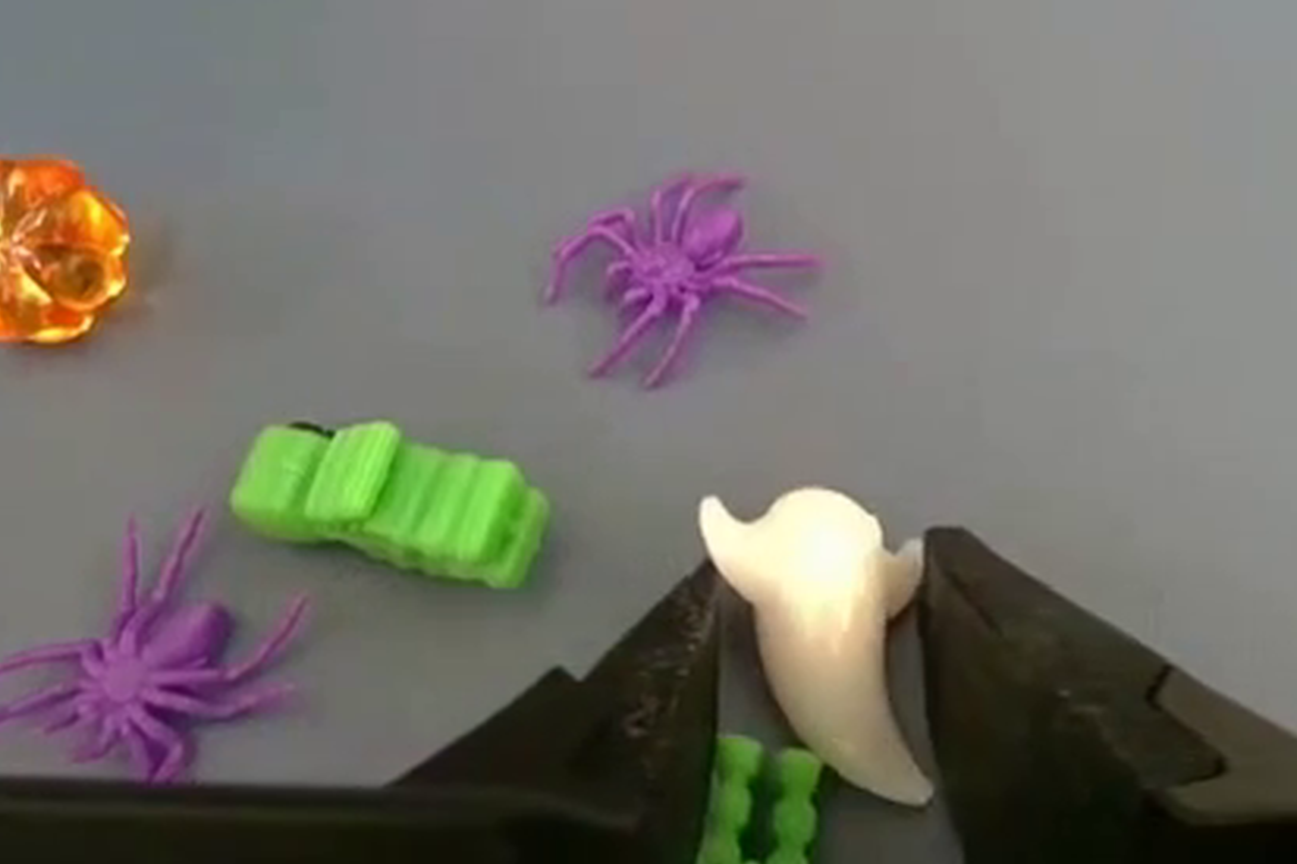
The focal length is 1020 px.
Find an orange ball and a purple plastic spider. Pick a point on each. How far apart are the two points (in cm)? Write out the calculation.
Orange ball: pixel (29, 230), depth ≈ 12.0 cm
Purple plastic spider: pixel (155, 683), depth ≈ 10.3 cm
Gap across the image ≈ 5.5 cm
Depth gap = 12.0 − 10.3 = 1.7 cm
Distance = √(gap across the image² + depth gap²) = √(5.5² + 1.7²) = 5.8 cm
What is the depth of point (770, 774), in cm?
9.5
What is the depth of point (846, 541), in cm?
9.8
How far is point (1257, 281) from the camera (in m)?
0.122
